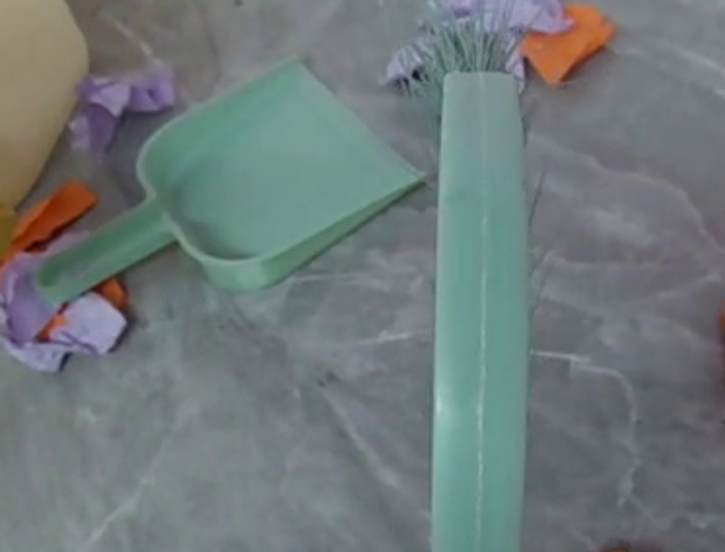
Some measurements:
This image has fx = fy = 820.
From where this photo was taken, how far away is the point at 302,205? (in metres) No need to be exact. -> ~0.44 m
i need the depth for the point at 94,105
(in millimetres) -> ~500 mm
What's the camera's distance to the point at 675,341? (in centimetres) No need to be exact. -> ~34 cm
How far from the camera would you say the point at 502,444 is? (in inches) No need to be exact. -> ~3 in
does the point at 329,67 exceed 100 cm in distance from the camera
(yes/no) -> no
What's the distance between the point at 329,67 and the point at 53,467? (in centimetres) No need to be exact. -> ~29 cm
